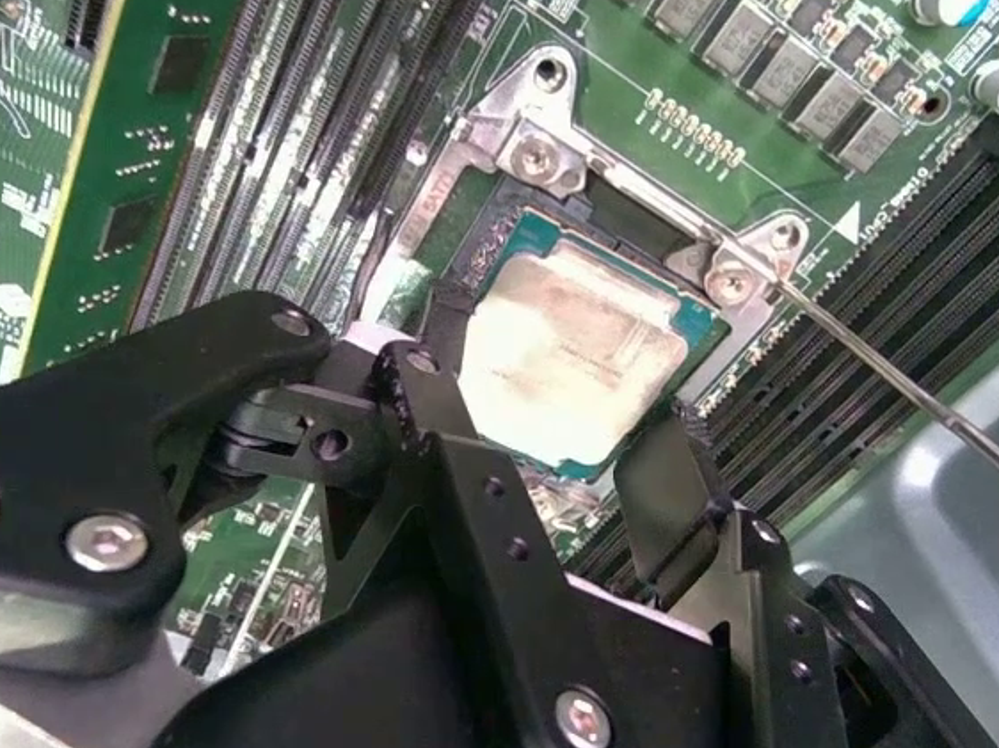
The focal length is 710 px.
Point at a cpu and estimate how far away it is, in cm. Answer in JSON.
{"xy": [576, 350], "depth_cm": 14.7}
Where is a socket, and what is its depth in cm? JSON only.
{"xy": [532, 164], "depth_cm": 12.8}
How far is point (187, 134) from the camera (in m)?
0.122
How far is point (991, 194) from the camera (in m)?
0.133
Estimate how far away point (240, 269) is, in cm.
14.3
